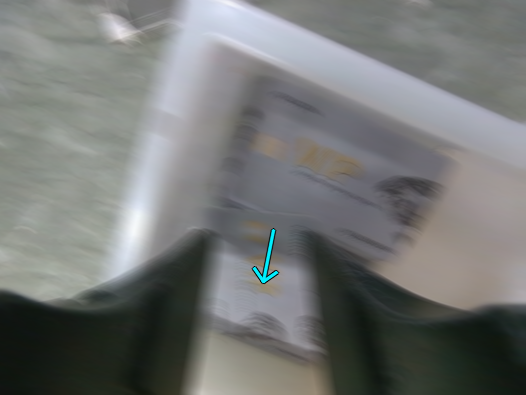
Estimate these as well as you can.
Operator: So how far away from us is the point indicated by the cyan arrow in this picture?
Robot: Depth: 16.0 cm.
